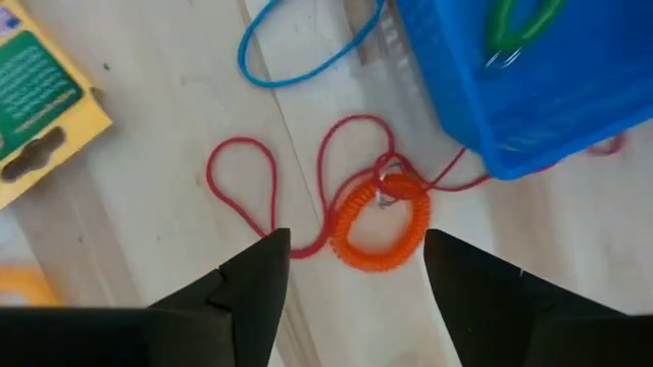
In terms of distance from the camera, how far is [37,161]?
139 mm

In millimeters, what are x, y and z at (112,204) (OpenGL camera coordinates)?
(-103, -9, -158)

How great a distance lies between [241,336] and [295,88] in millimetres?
122

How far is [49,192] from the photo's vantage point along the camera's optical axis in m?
0.154

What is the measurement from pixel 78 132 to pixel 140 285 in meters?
0.078

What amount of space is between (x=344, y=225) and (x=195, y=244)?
0.075 meters

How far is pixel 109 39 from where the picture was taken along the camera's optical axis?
14.7 cm

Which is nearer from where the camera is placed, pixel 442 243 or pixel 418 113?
pixel 442 243

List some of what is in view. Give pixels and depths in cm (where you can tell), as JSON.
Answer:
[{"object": "blue basket", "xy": [511, 102], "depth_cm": 16.7}, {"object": "orange coil band", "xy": [380, 221]}]

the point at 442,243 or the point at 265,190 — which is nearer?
the point at 442,243

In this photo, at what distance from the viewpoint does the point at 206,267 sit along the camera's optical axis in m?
0.167

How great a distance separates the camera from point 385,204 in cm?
17.1

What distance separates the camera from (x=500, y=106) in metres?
0.166

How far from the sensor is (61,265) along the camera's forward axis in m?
0.159

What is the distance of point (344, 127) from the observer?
164 mm

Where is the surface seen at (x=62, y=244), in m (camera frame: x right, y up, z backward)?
(-0.127, -0.028, -0.158)

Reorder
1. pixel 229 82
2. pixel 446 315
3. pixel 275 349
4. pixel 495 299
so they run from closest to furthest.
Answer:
pixel 495 299, pixel 446 315, pixel 229 82, pixel 275 349

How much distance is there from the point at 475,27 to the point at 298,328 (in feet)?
0.583
